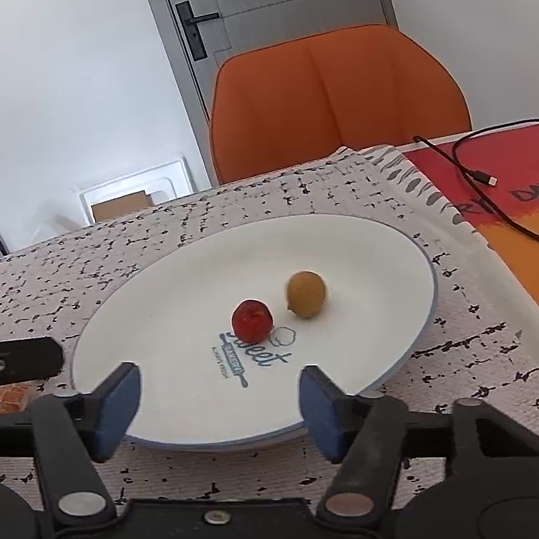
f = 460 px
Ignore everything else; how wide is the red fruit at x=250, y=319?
Approximately 24 millimetres

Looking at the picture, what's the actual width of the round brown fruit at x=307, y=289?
Approximately 24 millimetres

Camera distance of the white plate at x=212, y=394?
Approximately 238 millimetres

